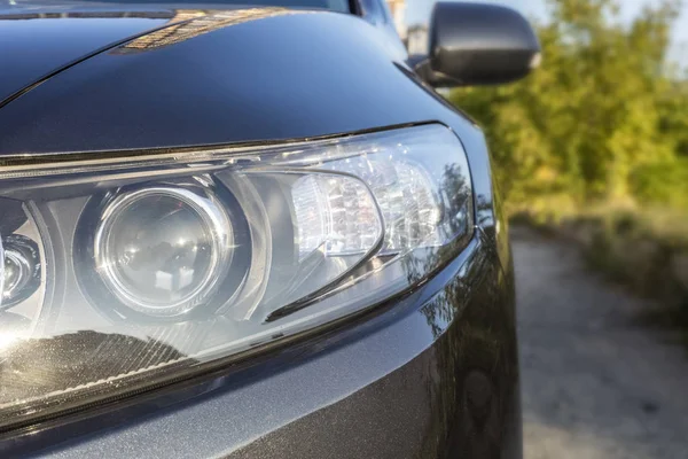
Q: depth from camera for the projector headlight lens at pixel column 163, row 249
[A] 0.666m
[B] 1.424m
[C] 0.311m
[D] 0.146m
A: [A] 0.666m
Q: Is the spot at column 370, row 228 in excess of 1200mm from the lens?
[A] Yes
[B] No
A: [B] No
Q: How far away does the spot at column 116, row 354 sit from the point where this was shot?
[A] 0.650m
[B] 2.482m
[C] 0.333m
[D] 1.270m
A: [A] 0.650m
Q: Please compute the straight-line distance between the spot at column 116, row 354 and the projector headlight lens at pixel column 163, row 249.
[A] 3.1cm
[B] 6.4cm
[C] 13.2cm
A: [B] 6.4cm
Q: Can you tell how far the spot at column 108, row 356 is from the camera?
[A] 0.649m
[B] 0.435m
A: [A] 0.649m
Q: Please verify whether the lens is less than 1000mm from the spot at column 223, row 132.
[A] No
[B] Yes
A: [B] Yes
